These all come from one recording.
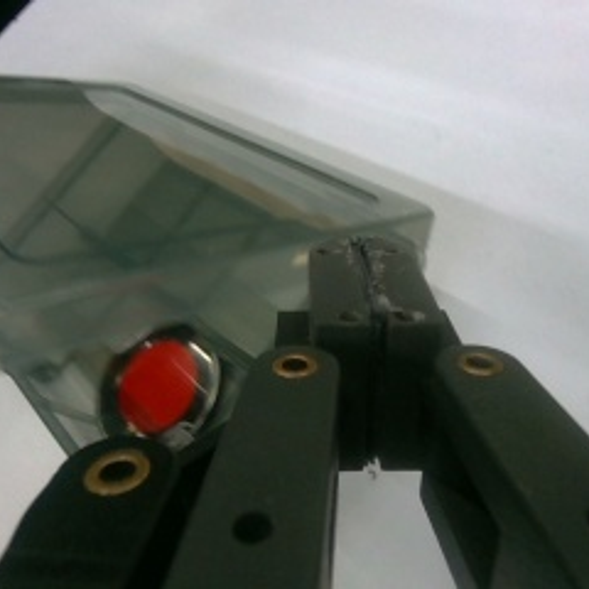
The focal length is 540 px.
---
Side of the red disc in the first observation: left.
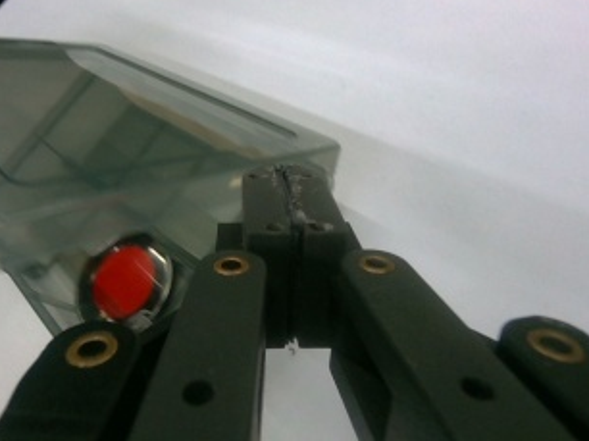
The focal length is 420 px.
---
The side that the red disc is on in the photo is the left.
